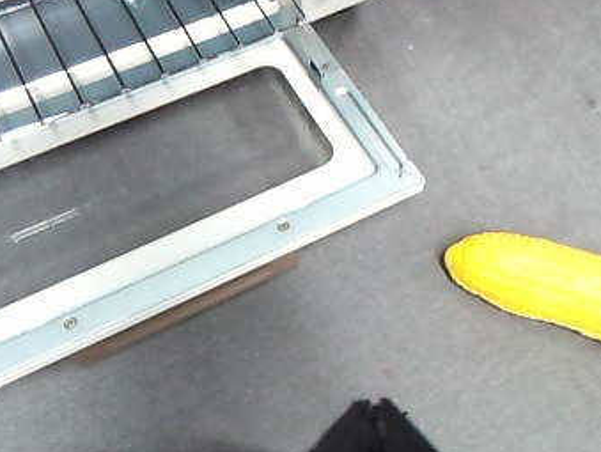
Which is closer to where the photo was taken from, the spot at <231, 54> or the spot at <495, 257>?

spot at <495, 257>

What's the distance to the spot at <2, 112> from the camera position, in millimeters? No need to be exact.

501

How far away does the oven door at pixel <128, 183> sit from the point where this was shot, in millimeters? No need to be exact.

529

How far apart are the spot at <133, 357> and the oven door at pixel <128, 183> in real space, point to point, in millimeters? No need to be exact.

120

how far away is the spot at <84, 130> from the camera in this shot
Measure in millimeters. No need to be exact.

504

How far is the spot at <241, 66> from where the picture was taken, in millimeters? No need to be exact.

519

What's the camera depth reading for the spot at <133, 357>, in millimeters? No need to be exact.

469

